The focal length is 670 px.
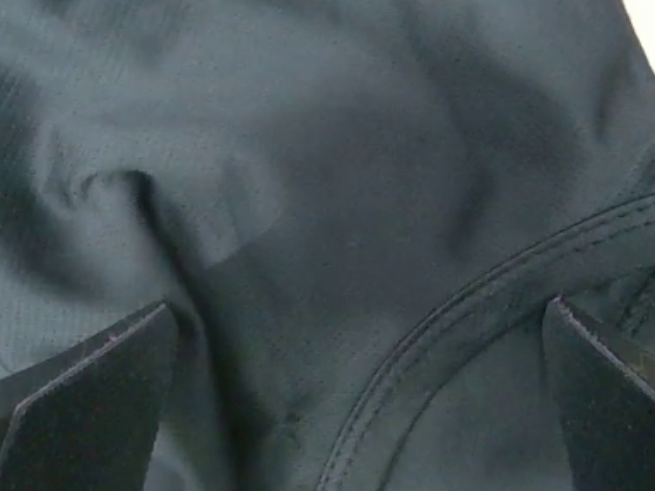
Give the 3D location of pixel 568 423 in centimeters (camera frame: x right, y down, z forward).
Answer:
(4.8, 3.6, 13.1)

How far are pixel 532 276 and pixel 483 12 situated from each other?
5.6 centimetres

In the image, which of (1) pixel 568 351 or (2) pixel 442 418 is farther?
(2) pixel 442 418

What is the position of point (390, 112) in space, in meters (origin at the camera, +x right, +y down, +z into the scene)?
(0.014, -0.028, 0.141)

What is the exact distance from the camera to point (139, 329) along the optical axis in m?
0.134

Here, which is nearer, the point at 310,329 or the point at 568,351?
the point at 568,351

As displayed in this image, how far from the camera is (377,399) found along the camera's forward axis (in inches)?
5.95

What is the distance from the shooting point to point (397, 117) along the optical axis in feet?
0.462

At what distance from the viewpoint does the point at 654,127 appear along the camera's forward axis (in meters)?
0.129

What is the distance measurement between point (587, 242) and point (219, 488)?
97mm

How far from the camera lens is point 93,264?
14.9cm

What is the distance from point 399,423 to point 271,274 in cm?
4.4

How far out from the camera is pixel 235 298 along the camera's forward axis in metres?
0.151

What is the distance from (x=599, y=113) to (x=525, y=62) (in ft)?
0.060

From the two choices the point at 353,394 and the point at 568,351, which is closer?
the point at 568,351

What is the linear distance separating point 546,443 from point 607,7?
0.096 metres

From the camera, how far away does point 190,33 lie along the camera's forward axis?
5.77 inches

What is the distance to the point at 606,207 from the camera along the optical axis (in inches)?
5.30

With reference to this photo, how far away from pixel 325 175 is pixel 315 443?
0.063 m

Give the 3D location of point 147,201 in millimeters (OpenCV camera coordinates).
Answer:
(-39, -10, 150)

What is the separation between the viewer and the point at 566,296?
0.466 ft
